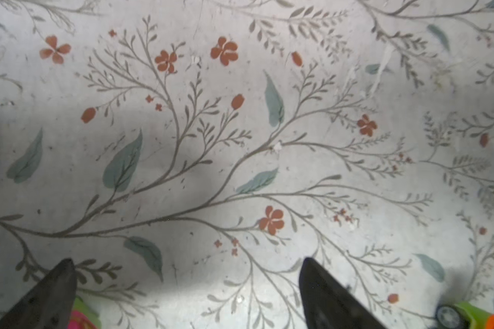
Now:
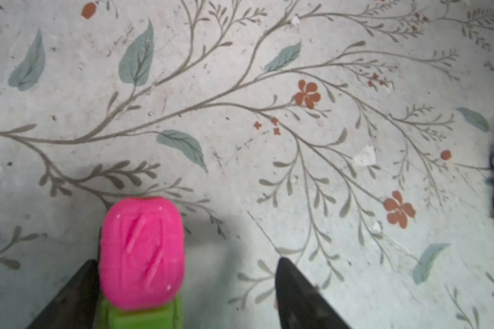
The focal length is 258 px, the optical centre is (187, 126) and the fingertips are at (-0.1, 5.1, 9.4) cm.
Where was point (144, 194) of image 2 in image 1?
[102, 292]
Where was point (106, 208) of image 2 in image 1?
[67, 299]
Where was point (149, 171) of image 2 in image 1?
[111, 271]
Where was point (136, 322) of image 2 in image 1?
out of view
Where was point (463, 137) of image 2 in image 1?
[415, 284]
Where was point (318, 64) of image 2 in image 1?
[289, 193]
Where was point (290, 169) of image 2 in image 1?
[239, 289]
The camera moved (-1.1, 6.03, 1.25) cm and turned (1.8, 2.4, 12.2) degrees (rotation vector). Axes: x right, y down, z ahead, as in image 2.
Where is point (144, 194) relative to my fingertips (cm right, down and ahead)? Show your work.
Match in image 1: (102, 292)
Lens distortion: small
Corrected for the turn = (102, 292) rotated by (-1.8, -2.4, -12.2) degrees = (127, 322)
Disparity in y = 322 − 194 = 128 px
Pixels from centre = 322 − 126 = 196 px
Depth = (focal length × move down − pixels from centre × move ahead) ÷ disparity = (258 × 6.03 − 196 × 1.25) ÷ 128 = (1555.74 − 245) ÷ 128 = 1310.74 ÷ 128 = 10.2 cm
Right of the camera ≈ -1.7 cm
Down from the camera ≈ 2.5 cm
From the fingertips = (right, down, depth) − fingertips = (-1.7, 2.5, 10.2) − (-0.1, 5.1, 9.4) = (-1.6, -2.6, 0.8) cm
Between the fingers? no
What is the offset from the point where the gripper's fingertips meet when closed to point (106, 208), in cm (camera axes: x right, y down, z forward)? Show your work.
Match in image 1: (67, 299)
Lens distortion: small
Corrected for the turn = (67, 299) rotated by (-1.8, -2.4, -12.2) degrees = (93, 338)
Disparity in y = 338 − 208 = 130 px
Pixels from centre = 338 − 126 = 212 px
Depth = (focal length × move down − pixels from centre × move ahead) ÷ disparity = (258 × 6.03 − 212 × 1.25) ÷ 130 = (1555.74 − 265) ÷ 130 = 1290.74 ÷ 130 = 9.9 cm
Right of the camera ≈ -3.1 cm
Down from the camera ≈ 3.0 cm
From the fingertips = (right, down, depth) − fingertips = (-3.1, 3.0, 9.9) − (-0.1, 5.1, 9.4) = (-3.0, -2.1, 0.5) cm
Between the fingers? no
